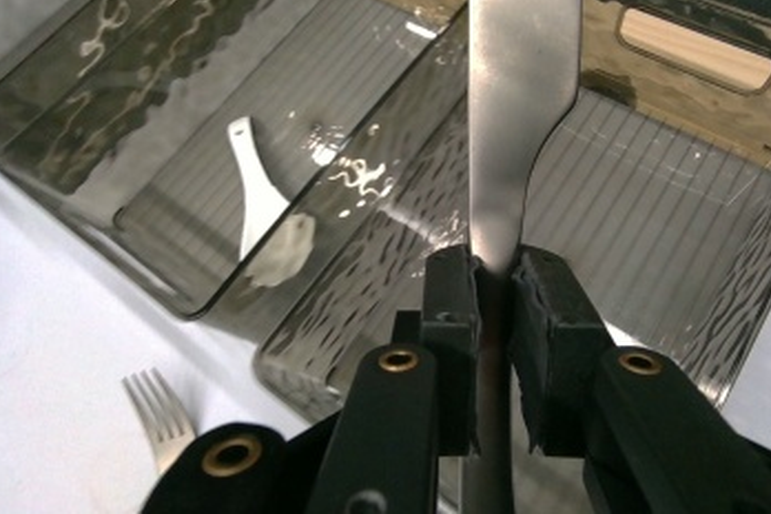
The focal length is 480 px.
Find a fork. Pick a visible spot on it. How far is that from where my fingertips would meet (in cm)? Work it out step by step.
Where the fingertips would meet: pixel (480, 276), depth ≈ 11.2 cm
Fork: pixel (160, 410), depth ≈ 26.1 cm
Ahead = object depth - fingertip depth = 26.1 - 11.2 = 14.9 cm
Right of the fingertips ≈ -16.3 cm
Down from the fingertips ≈ 8.2 cm
Total distance = √(ahead² + right² + down²) = √(14.9² + (-16.3)² + 8.2²) = 23.6 cm
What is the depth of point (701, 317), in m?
0.248
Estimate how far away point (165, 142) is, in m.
0.316
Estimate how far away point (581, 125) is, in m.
0.297
